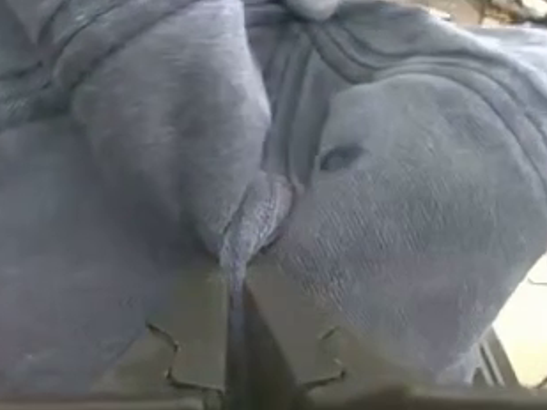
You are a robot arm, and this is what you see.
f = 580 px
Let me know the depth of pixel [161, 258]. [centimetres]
Somewhere near 10.4 cm.

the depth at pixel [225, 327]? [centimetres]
Roughly 7.5 cm from the viewpoint.

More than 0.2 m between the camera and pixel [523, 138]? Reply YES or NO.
NO

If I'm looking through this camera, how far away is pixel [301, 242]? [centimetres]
10.9 cm or so.

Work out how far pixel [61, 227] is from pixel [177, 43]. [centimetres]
Best guess: 4.0 cm.

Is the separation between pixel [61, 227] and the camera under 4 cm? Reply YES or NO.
NO

